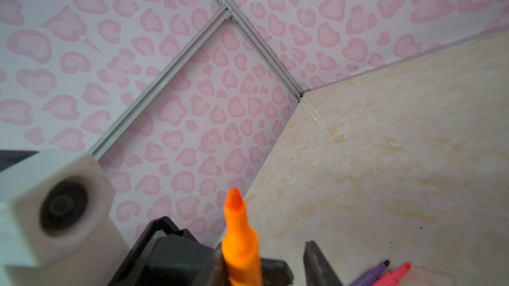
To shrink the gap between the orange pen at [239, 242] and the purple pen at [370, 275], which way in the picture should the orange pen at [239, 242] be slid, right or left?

Right.

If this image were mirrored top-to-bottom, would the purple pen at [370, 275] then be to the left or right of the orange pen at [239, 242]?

Right.

